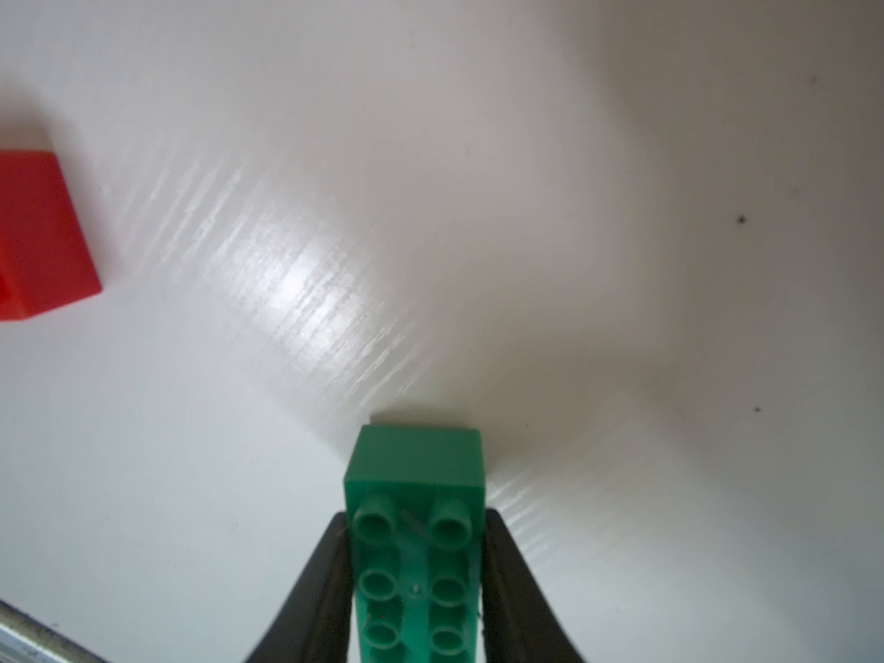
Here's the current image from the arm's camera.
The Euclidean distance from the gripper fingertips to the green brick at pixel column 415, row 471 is 2.4 centimetres.
